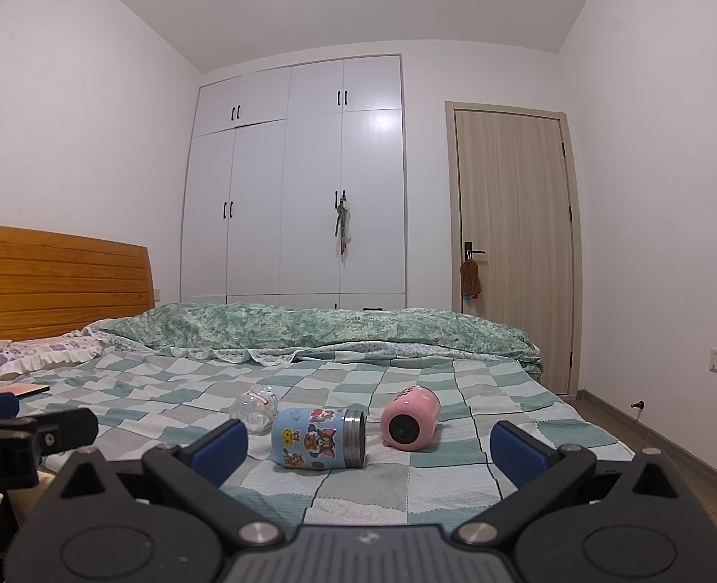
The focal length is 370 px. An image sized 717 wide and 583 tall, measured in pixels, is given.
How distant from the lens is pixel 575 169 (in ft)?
6.90

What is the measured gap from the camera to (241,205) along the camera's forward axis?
243.6cm

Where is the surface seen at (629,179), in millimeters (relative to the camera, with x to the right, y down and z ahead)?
(1380, -627, 1491)

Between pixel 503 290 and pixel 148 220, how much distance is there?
2.32m

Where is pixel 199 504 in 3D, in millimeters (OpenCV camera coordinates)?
(-32, 40, 59)

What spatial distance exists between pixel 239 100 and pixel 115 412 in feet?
8.47

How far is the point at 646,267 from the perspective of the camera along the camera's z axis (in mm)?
1398

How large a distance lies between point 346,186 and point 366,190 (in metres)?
0.14

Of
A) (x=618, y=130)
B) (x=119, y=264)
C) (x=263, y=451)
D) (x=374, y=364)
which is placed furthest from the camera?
(x=119, y=264)

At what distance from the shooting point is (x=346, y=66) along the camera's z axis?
7.714ft

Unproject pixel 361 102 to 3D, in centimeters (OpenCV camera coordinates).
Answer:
(0.8, -130.5, 232.8)

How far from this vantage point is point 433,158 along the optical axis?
225.2 cm

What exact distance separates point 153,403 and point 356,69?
251.4 centimetres

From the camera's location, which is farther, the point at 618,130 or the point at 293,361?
the point at 618,130

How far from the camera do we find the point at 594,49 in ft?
5.07

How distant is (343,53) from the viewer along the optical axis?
2.36 meters

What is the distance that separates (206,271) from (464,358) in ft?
6.56

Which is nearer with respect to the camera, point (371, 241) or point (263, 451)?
point (263, 451)

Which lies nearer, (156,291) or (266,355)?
(266,355)

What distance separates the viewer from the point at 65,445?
0.11 m

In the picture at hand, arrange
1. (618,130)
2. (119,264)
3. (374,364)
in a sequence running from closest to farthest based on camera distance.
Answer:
(374,364)
(618,130)
(119,264)

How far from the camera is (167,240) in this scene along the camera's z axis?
2362mm

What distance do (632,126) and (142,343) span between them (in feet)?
8.02
